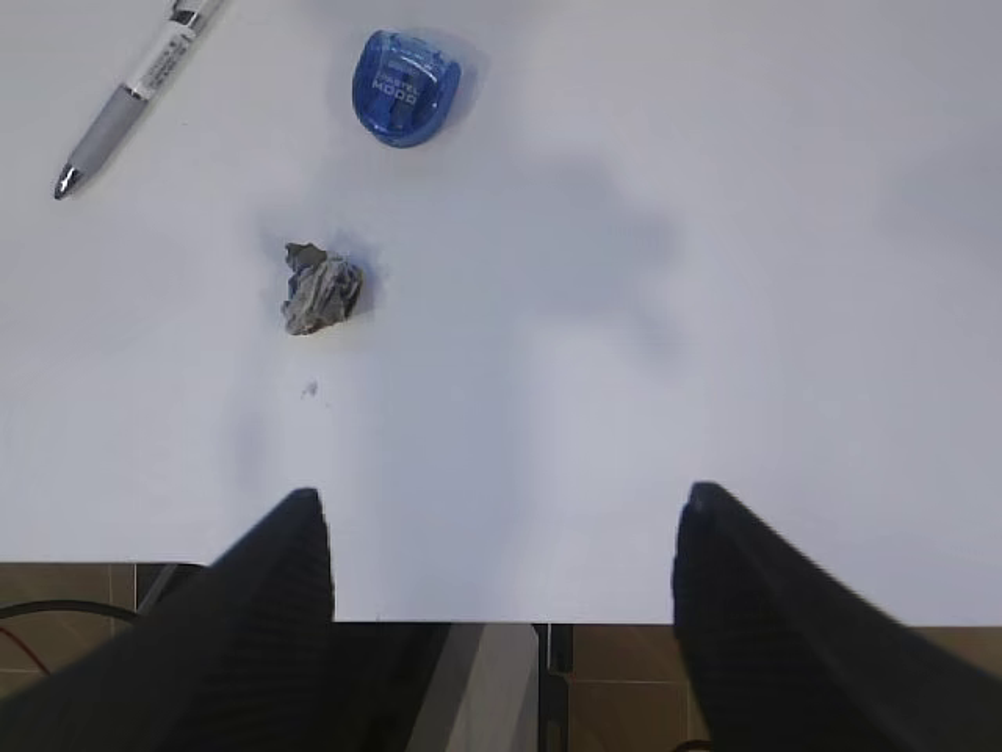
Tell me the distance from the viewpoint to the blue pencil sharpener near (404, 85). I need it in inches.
11.4 in
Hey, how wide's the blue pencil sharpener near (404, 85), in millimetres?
37 mm
